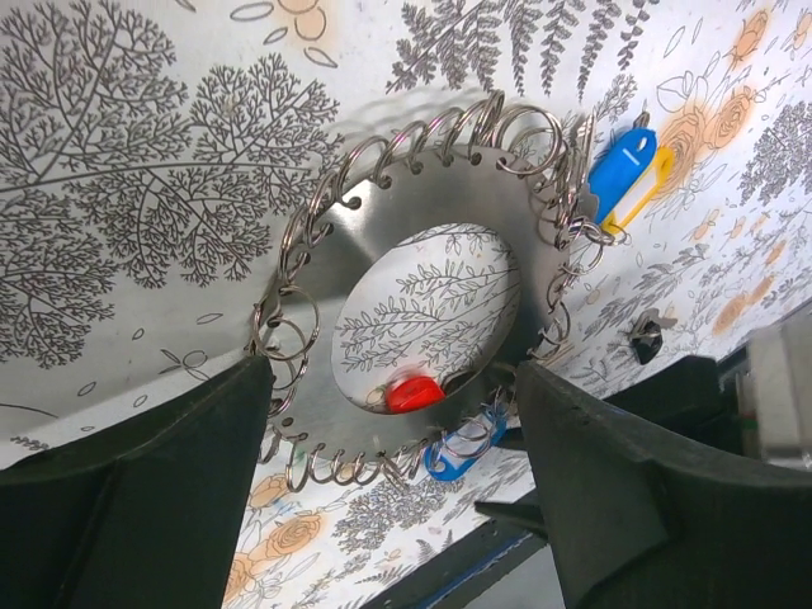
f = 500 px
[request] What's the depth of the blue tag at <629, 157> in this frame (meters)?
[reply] 0.206 meters
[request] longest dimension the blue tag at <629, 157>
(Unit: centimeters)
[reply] 3.4 centimeters
